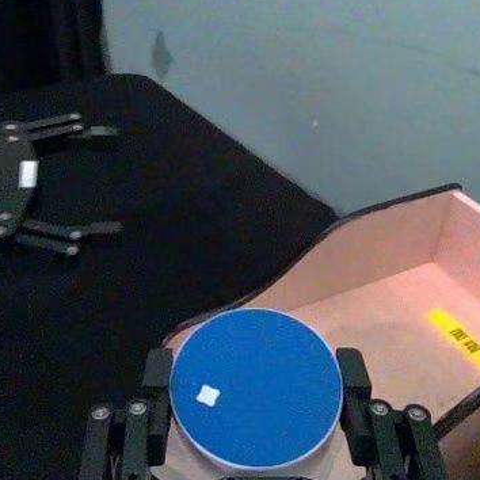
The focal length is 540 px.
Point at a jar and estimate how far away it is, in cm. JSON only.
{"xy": [256, 387], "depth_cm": 14.3}
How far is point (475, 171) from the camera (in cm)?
38.3
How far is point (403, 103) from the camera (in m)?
0.421
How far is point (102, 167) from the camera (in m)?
0.601
